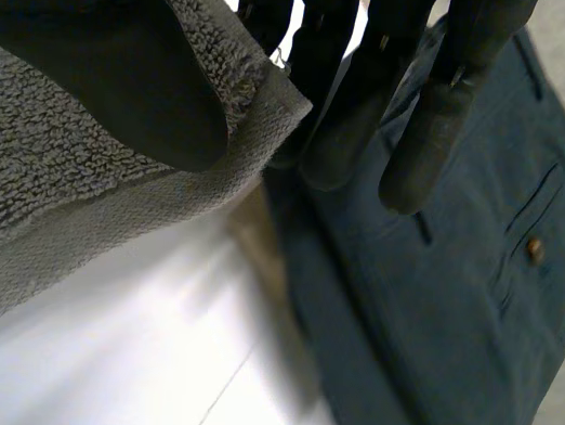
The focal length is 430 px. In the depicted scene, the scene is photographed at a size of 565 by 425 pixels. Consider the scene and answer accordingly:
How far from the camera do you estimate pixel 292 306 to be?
9.97 inches

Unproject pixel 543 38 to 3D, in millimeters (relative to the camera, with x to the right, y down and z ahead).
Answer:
(324, -216, 526)

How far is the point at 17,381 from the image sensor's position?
149mm

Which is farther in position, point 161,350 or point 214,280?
point 214,280

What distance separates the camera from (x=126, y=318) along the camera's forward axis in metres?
0.186

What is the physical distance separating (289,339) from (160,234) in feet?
0.343

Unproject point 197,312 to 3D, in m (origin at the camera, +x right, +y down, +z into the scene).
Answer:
(-0.043, 0.051, 0.216)

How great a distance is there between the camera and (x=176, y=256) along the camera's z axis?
0.217 meters

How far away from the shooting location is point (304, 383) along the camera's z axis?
0.260m

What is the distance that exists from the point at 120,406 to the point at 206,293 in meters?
0.067

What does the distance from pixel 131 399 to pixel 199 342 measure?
0.043 meters

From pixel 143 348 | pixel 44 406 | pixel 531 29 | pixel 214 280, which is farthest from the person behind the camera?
pixel 531 29

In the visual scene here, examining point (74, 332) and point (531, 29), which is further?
point (531, 29)

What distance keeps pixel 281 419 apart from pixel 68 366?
0.405ft

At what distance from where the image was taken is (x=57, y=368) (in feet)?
0.526

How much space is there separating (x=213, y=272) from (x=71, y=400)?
9.2 cm

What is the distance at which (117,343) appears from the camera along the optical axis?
18.0 cm

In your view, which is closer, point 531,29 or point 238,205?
point 238,205

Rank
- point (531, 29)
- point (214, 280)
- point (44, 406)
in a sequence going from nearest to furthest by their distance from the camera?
point (44, 406) → point (214, 280) → point (531, 29)

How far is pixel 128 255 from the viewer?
0.196 meters

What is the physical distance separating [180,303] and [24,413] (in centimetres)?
7.8

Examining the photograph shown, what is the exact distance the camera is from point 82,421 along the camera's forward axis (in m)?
0.162

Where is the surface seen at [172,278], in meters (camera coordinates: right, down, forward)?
(-0.054, 0.032, 0.211)
